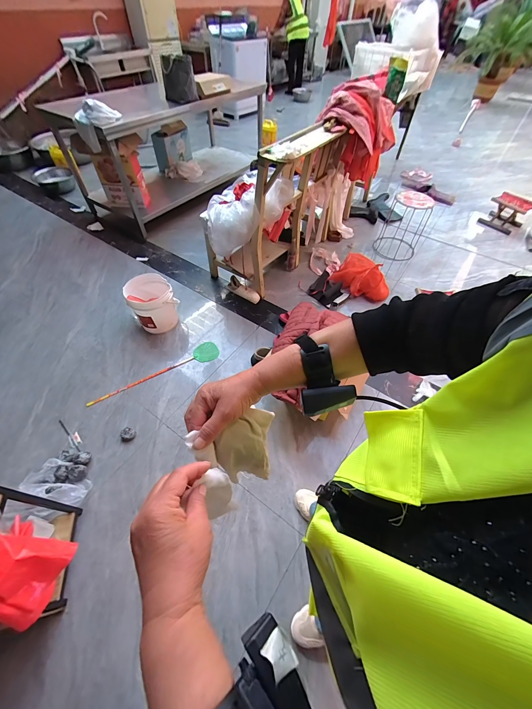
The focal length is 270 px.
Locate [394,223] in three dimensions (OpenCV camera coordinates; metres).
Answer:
(1.119, -1.141, 2.376)

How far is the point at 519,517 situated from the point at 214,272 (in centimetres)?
207.5

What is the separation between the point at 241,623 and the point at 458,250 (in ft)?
9.195

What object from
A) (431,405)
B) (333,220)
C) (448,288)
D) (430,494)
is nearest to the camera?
(430,494)

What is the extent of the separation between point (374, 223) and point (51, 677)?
10.197 feet

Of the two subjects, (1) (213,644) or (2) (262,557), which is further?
(2) (262,557)

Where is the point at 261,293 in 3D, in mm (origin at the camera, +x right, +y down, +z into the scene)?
(-33, -419, 1886)

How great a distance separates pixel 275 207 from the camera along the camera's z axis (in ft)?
4.654

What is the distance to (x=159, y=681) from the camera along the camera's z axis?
18.5cm

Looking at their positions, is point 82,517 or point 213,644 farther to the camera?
point 82,517

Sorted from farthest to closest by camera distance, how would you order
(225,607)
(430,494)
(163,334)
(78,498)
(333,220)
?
(333,220) → (163,334) → (78,498) → (225,607) → (430,494)

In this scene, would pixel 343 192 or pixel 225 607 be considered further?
pixel 343 192

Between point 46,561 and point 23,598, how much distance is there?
0.083 m

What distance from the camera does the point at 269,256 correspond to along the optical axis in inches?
75.66

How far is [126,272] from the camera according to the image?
1.964 meters

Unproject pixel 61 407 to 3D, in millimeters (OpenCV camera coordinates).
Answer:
(-1013, 264, 1349)

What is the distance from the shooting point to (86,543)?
39.94 inches

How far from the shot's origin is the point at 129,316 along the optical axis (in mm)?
1716

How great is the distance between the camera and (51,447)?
48.57 inches

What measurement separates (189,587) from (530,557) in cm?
22.5

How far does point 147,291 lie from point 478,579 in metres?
1.712

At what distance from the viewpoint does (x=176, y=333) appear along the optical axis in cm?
164.9

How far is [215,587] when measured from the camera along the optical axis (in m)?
0.972
